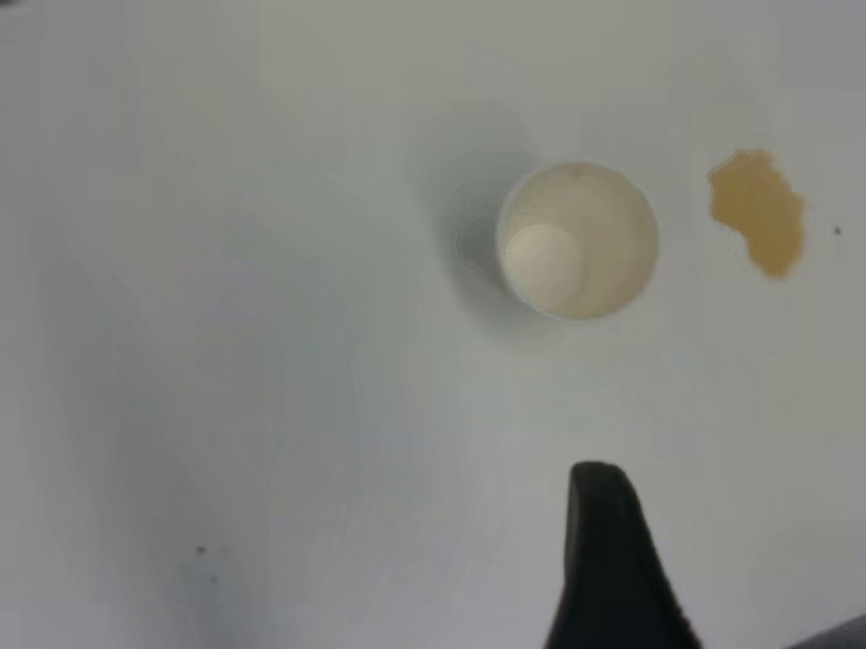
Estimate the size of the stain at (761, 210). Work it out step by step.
True span ≈ 8.3 cm
Opposite edges: (724, 164), (798, 257)
Span in the image = √((798 - 724)² + (257 - 164)²) = 119 px
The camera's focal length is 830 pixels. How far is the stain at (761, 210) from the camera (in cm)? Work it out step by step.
Depth = focal length · true span / span in the image = 830 · 8.3 / 119 = 57.9 cm
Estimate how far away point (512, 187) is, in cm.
57.3
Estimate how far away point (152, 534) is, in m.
0.545
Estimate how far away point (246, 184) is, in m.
0.562
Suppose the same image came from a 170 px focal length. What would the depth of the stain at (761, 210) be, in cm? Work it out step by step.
Depth = focal length · true span / span in the image = 170 · 8.3 / 119 = 11.9 cm
